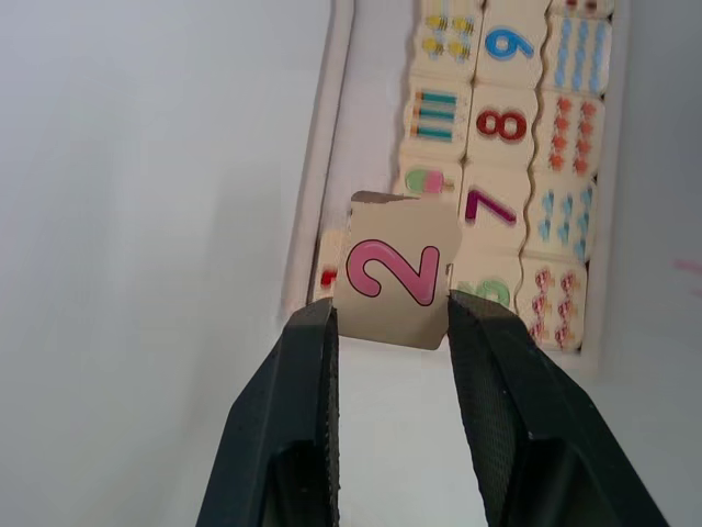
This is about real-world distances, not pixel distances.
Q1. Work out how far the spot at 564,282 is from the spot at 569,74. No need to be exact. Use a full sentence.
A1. The spot at 564,282 and the spot at 569,74 are 9 cm apart.

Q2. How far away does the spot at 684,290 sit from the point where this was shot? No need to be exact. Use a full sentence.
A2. The camera sees the spot at 684,290 at a depth of 18 cm.

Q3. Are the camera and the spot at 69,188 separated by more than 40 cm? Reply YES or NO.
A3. NO

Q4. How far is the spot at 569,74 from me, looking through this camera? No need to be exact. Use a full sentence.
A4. The distance between the camera and the spot at 569,74 comes out to 18 cm.

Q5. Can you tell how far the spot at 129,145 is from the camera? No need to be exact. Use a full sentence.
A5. Seen from the camera, the spot at 129,145 lies at a depth of 18 cm.

